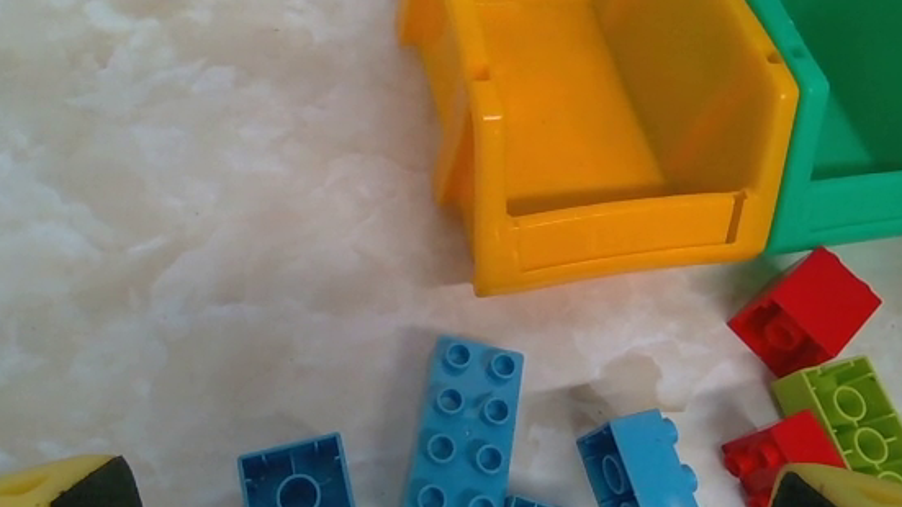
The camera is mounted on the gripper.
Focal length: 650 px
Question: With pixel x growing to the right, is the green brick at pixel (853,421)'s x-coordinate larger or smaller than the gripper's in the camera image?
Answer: larger

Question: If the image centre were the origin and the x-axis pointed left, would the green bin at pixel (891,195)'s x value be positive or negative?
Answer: negative

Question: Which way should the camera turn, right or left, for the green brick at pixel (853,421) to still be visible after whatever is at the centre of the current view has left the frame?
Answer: right

